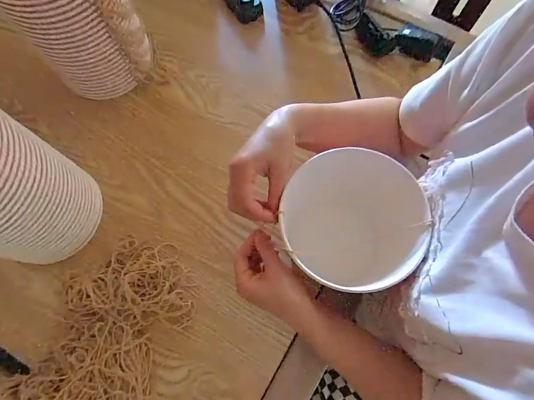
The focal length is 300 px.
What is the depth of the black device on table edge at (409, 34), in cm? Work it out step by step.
Edge pixels: (354, 27), (450, 52)
Actual span ≈ 17.4 cm
Apparent span = √((450 − 354)² + (52 − 27)²) = 99 px
Depth = focal length × actual span / apparent span = 300 × 17.4 / 99 = 52.7 cm
